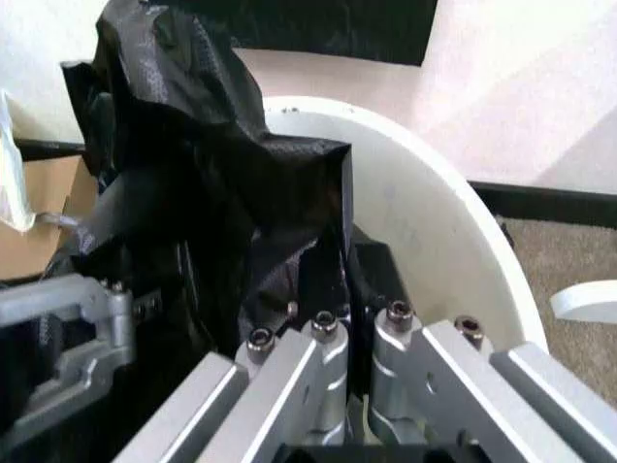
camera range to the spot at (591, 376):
0.411 meters
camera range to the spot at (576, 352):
0.428 meters
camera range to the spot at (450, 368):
0.070 meters
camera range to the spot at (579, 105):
0.401 meters
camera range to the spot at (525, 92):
0.398 meters
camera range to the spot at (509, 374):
0.075 meters
